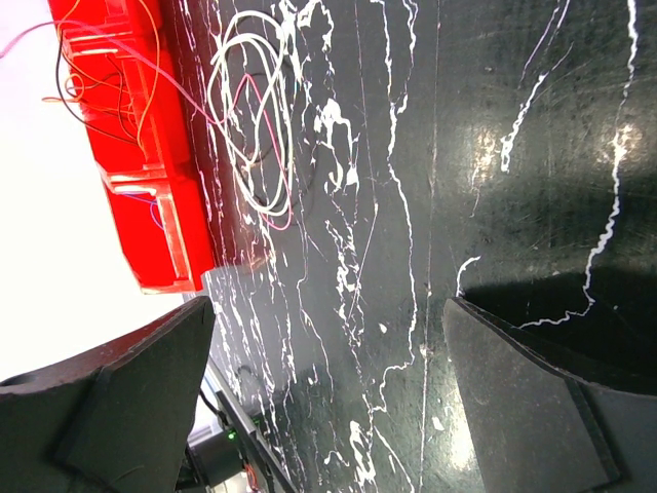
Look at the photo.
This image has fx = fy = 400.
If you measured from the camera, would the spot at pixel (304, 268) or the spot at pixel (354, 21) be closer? The spot at pixel (354, 21)
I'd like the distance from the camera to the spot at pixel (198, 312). About 132 mm
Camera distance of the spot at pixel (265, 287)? About 326 mm
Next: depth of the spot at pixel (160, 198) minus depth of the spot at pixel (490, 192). About 265 mm
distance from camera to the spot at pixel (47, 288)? About 656 mm
